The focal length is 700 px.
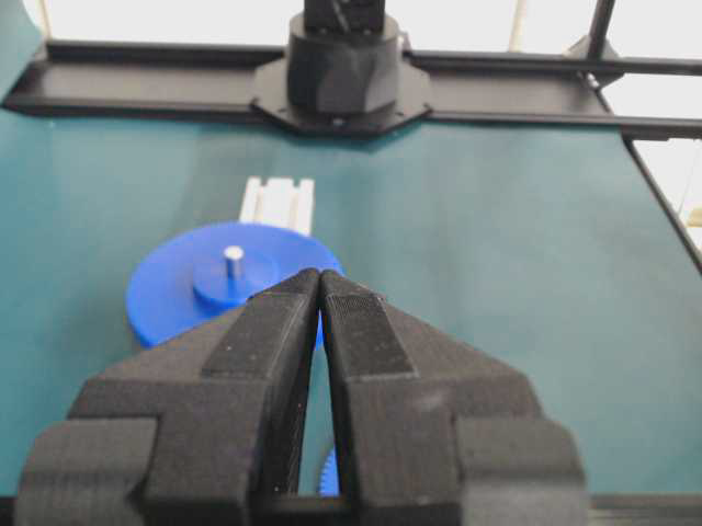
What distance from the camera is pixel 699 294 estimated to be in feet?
1.92

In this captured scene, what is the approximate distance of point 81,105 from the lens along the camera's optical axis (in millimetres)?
868

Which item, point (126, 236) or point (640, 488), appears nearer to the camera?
point (640, 488)

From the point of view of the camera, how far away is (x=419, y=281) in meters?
0.60

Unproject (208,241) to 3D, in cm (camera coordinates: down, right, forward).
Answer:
(-1.4, -10.3, 55.2)

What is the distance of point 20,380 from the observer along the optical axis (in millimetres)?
490

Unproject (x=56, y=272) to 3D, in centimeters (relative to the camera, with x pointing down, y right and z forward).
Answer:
(1.2, -24.4, 60.3)

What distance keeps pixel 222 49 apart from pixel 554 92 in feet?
1.56

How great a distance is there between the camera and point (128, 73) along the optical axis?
0.97 meters

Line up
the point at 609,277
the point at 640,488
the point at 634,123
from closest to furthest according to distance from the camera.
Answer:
the point at 640,488 → the point at 609,277 → the point at 634,123

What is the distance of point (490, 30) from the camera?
1.54 meters

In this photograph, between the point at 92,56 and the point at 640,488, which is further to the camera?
the point at 92,56

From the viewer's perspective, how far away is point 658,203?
71.7 centimetres

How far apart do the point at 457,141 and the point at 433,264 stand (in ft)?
0.89

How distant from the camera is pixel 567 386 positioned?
490 mm

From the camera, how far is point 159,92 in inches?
35.64

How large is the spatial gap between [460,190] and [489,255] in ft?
0.41

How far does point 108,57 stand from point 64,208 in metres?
0.42

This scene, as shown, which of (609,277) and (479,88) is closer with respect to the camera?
(609,277)

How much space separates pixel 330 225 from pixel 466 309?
0.565ft

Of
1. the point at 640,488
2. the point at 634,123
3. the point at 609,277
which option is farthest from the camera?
the point at 634,123

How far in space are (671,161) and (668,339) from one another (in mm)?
1446

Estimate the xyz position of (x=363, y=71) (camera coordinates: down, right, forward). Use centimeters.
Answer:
(-21.3, 2.8, 79.5)
